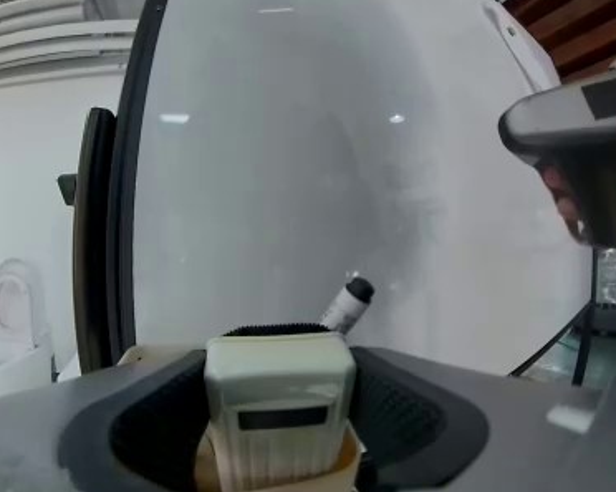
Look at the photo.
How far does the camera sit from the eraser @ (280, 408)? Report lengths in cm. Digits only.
9.7

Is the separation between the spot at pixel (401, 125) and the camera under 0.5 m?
Yes.

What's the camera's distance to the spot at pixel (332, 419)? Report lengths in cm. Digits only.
10.5

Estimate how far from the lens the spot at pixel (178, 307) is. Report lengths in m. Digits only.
0.158

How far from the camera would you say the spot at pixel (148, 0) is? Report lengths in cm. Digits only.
13.4

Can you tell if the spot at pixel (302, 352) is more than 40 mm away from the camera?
Yes.

